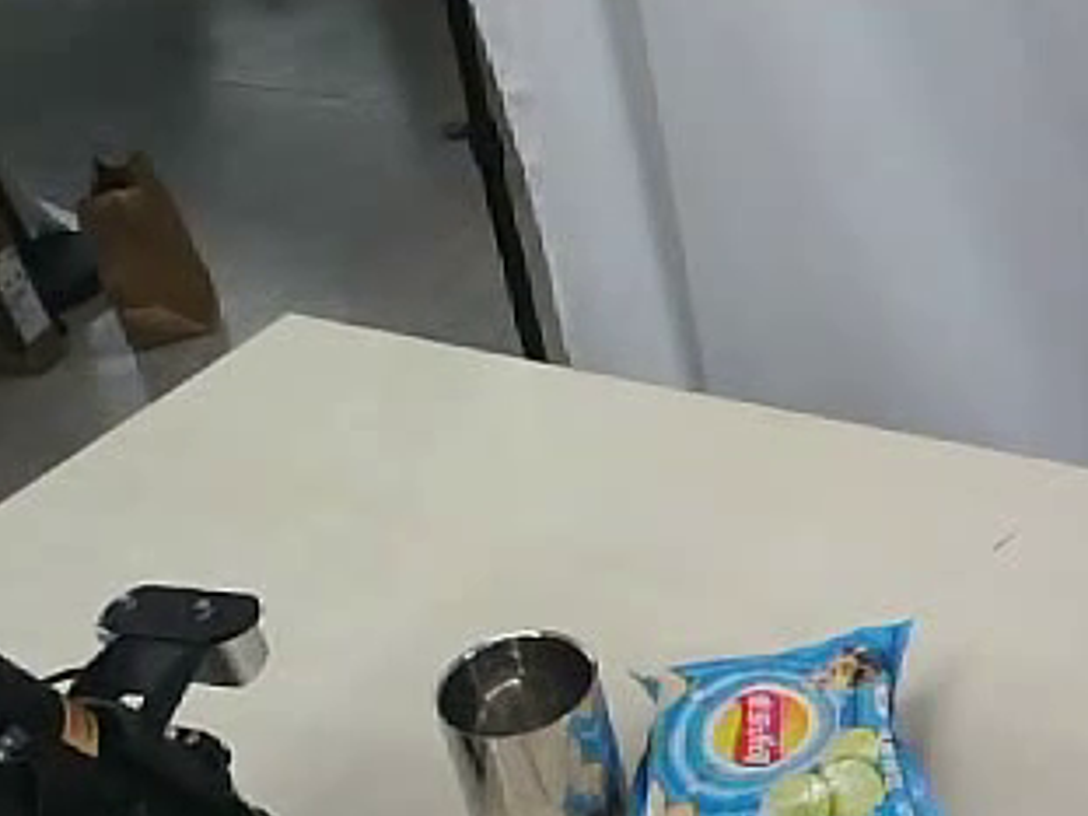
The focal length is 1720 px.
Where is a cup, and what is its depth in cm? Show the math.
Position in the image: (523, 695)
Edge pixels: (461, 771), (610, 732)
Apparent span = √((610 - 461)² + (771 - 732)²) = 154 px
True span ≈ 6.1 cm
Distance from the camera = focal length × true span / apparent span = 1720 × 6.1 / 154 = 68.1 cm
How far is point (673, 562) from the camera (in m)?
0.87
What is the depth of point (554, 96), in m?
1.39
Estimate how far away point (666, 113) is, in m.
1.37
